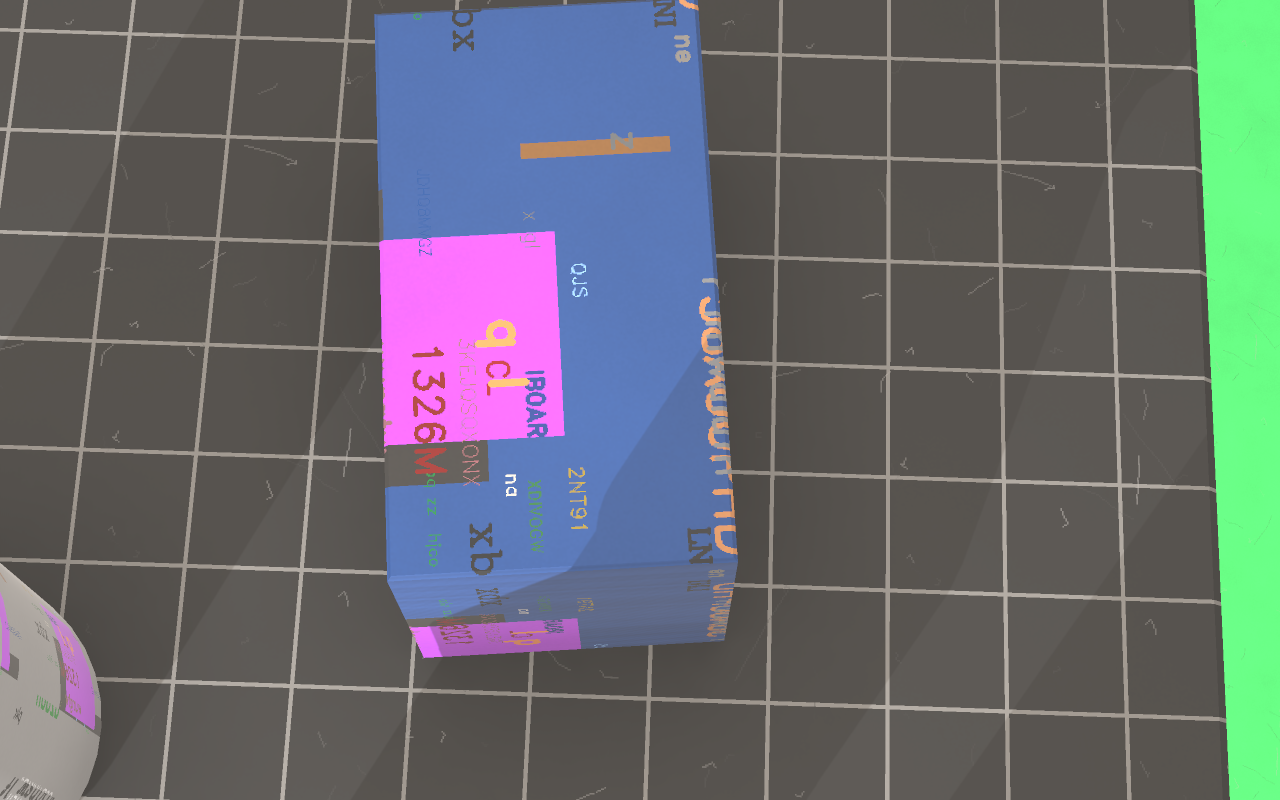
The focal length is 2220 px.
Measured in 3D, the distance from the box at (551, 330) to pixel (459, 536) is 0.043 m.
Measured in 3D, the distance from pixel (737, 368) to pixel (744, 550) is 0.041 m.
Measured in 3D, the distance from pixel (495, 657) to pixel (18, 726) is 0.106 m.
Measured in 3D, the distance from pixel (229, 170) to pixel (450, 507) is 0.135 m.
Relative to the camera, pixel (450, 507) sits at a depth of 0.404 m.
